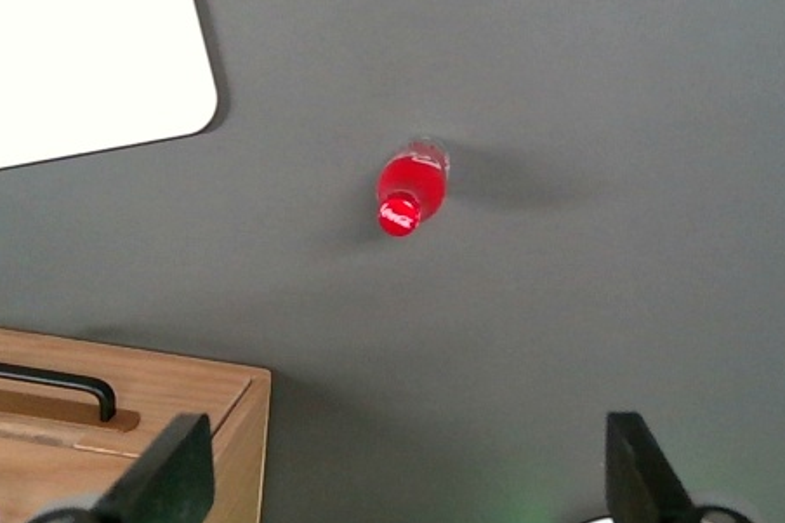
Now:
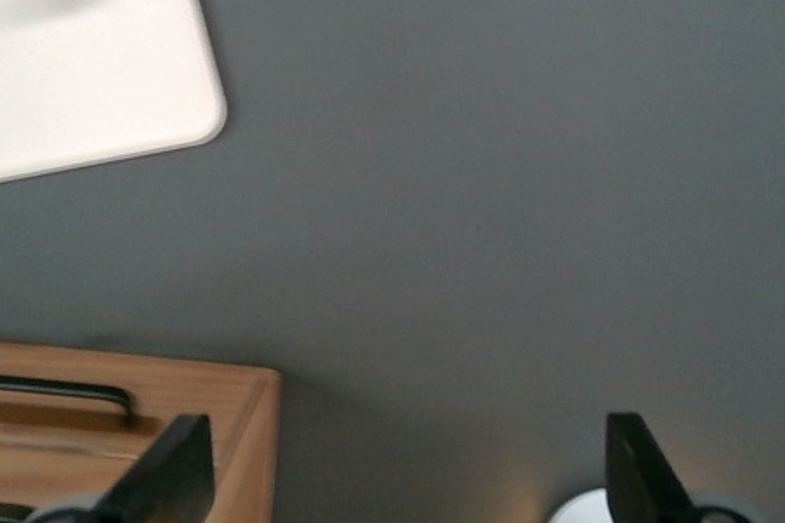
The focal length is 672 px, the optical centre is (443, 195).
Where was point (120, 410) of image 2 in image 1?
[99, 403]
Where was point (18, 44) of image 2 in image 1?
[21, 33]
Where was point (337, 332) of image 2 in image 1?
[332, 333]
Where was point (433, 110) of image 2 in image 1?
[432, 103]
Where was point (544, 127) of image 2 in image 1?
[550, 123]
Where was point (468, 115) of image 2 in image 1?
[468, 109]
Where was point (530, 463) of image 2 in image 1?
[534, 481]
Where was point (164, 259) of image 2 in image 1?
[159, 252]
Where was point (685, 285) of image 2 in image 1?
[704, 297]
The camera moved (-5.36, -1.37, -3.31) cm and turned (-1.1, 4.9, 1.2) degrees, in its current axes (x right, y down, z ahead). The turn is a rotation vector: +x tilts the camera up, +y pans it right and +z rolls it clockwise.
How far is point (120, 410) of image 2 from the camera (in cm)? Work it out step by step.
Same point in image 1: (99, 403)
Lens distortion: small
Corrected for the turn = (99, 403) rotated by (1.1, -4.9, -1.2) degrees = (30, 407)
Disparity in x = 30 − 120 = -90 px
Pixels from centre = 30 − 443 = -413 px
Depth = (focal length × move right − pixels from centre × move ahead) / disparity = (672 × (-5.36) − (-413) × (-3.31)) / (-90) = (-3601.92 − 1367.03) / (-90) = -4968.95 / (-90) = 55.2 cm
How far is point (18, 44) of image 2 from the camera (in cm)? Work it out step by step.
Same point in image 1: (21, 33)
Lens distortion: small
Corrected for the turn = (21, 33) rotated by (1.1, -4.9, -1.2) degrees = (-70, 19)
Disparity in x = -70 − 18 = -88 px
Pixels from centre = -70 − 443 = -513 px
Depth = (focal length × move right − pixels from centre × move ahead) / disparity = (672 × (-5.36) − (-513) × (-3.31)) / (-88) = (-3601.92 − 1698.03) / (-88) = -5299.95 / (-88) = 60.2 cm
